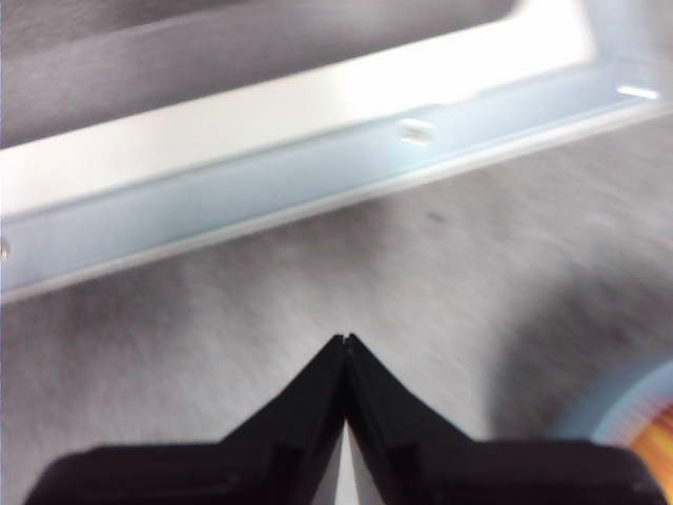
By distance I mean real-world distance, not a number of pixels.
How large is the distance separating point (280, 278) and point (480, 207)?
89 millimetres

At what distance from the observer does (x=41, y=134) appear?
17.9 centimetres

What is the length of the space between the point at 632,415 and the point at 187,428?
7.06 inches

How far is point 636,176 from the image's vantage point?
0.213 m

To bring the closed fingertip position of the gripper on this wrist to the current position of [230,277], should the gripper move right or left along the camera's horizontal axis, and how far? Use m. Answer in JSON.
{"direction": "left", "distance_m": 0.046}

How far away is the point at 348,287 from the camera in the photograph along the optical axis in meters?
0.194

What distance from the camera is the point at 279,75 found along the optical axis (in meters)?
0.192

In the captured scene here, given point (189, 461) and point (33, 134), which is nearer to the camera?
point (189, 461)

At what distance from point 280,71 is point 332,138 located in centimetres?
3.4

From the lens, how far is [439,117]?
7.93 inches

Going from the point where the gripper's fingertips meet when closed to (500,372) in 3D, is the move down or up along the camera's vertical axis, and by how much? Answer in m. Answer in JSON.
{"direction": "down", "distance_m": 0.021}

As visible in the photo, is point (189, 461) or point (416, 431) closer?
point (189, 461)

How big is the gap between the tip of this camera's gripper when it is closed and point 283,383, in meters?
0.074

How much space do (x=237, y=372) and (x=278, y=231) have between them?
0.058 metres

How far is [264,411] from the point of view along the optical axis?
0.089 meters

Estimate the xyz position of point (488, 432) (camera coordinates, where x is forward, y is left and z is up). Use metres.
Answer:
(0.201, -0.060, -0.075)

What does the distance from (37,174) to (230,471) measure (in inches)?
6.68

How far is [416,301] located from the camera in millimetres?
198

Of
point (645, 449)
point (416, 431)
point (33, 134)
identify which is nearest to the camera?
point (416, 431)

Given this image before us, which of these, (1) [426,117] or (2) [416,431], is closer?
(2) [416,431]

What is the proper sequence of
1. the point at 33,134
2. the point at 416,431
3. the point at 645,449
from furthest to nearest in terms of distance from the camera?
the point at 645,449 → the point at 33,134 → the point at 416,431

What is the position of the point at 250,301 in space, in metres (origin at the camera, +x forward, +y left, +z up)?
(0.188, 0.037, -0.019)

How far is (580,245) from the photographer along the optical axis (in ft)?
0.686

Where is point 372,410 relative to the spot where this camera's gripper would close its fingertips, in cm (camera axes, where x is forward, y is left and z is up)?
(-3.5, -0.4, 0.0)

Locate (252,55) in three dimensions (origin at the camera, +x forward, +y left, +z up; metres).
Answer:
(0.191, 0.036, 0.079)

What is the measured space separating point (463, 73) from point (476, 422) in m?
0.147

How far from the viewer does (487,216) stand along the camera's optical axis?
0.667 ft
